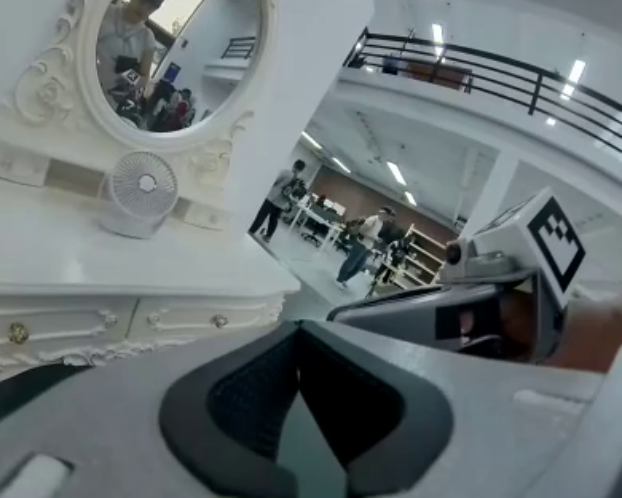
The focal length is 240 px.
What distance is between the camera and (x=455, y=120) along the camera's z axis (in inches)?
83.94

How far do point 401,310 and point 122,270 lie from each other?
0.436 metres

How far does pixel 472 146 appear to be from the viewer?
225.9cm

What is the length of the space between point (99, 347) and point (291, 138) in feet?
3.206

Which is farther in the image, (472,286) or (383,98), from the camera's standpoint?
(383,98)

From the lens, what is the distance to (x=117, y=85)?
0.408m

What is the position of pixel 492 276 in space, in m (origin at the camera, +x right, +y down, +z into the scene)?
(0.121, 0.023, 0.144)

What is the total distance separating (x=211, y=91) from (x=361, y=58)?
3.559m

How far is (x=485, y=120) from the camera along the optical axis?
6.488 ft

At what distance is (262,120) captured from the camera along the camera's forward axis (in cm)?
78.6

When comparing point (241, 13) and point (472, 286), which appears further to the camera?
point (241, 13)

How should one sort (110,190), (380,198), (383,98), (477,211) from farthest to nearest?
(380,198) > (383,98) > (477,211) > (110,190)

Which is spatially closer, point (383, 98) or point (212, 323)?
point (212, 323)

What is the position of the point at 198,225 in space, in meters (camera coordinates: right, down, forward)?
(-0.351, -0.065, 0.707)

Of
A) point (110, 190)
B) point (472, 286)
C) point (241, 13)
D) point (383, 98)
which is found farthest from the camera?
point (383, 98)

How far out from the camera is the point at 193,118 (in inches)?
24.43

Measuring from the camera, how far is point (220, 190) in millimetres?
815

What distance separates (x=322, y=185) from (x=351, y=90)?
241.4cm

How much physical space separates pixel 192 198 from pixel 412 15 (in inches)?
172.98

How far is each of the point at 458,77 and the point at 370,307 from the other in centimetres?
357.4

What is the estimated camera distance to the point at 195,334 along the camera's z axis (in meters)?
0.545

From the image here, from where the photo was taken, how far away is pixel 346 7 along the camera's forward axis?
0.724 metres

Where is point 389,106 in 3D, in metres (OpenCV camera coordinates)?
(0.965, -1.669, 2.468)
